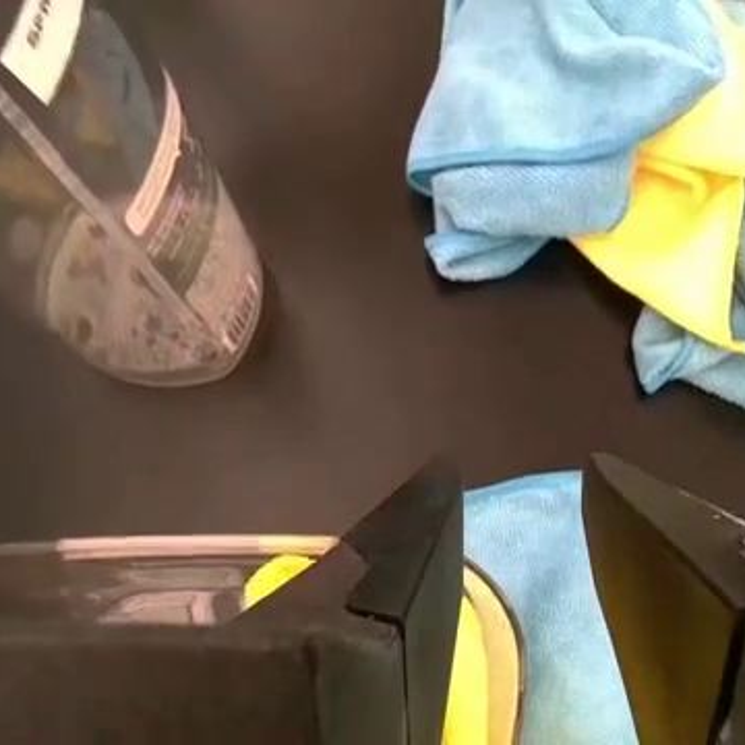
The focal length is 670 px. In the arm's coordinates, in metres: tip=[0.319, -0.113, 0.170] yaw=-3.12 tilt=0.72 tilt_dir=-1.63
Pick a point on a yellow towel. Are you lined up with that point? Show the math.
Yellow towel: pixel (667, 255)
Spot straight below the gripper: (458, 579)
Error right in the picture ≈ 0.084 m
Error up in the picture ≈ 0.128 m
Picture right, in the arm's axes = (cos(yaw), sin(yaw)) = (cos(-3.12), sin(-3.12)) = (-1.000, -0.022)
Picture up, in the arm's axes = (-sin(yaw), cos(yaw)) = (0.022, -1.000)
Move = error right · picture right + error up · picture up = 0.084 · (-1.000, -0.022) + 0.128 · (0.022, -1.000) = (-0.081, -0.130) m
New position = tip + move = (0.319, -0.113) + (-0.081, -0.130) = (0.238, -0.243) m
Length of the move = √((-0.081)² + (-0.130)²) = 0.153 m
Lined up (within 0.02 m)? 0.153 ≥ 0.02, so no
